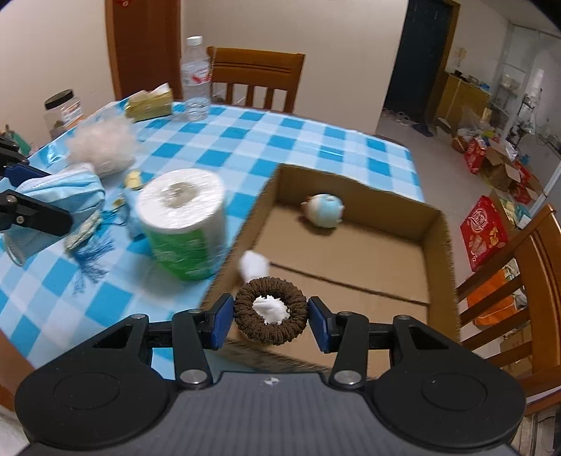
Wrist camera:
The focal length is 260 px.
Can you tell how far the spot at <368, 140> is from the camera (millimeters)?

About 592 millimeters.

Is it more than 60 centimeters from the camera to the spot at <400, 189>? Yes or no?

no

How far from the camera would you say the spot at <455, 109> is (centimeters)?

249.1 centimeters, roughly.

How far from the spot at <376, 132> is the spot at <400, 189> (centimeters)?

About 226.2 centimeters, straight-line.

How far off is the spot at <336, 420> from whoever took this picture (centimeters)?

Somewhere near 4.5 centimeters.

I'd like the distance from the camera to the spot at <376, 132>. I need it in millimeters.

The camera is 2339 millimeters from the spot at <376, 132>.

